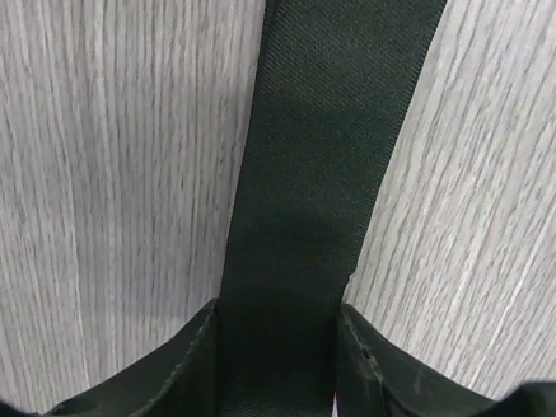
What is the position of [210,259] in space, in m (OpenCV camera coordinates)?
(-0.019, 0.015, 0.142)

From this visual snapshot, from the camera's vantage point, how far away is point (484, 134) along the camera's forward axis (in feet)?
0.399

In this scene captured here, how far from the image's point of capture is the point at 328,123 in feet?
0.391

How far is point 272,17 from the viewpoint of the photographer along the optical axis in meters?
0.110

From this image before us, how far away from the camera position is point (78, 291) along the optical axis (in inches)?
5.88

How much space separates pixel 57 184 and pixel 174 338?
55 mm

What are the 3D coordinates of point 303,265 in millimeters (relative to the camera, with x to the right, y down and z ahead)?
(7, 15, 135)

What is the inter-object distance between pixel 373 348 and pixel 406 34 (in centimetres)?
6.8

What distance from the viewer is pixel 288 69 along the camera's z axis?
114 mm

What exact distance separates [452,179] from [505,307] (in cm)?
4.7

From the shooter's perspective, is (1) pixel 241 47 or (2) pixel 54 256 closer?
(1) pixel 241 47

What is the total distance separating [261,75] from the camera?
115 millimetres

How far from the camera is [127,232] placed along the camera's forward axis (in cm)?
13.9

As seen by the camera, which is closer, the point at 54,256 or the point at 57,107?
the point at 57,107

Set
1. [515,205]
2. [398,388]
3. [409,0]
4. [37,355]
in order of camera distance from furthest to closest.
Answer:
[37,355], [515,205], [409,0], [398,388]

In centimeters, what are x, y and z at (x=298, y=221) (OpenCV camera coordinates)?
(0.5, 0.4, 13.0)

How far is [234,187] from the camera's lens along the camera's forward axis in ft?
0.431

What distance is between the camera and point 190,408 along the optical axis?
0.089 m

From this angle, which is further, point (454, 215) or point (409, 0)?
point (454, 215)

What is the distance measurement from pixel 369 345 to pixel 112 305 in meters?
0.084

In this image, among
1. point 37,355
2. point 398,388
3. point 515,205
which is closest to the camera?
point 398,388

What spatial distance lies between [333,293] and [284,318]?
0.052 ft

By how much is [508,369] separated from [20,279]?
0.507ft
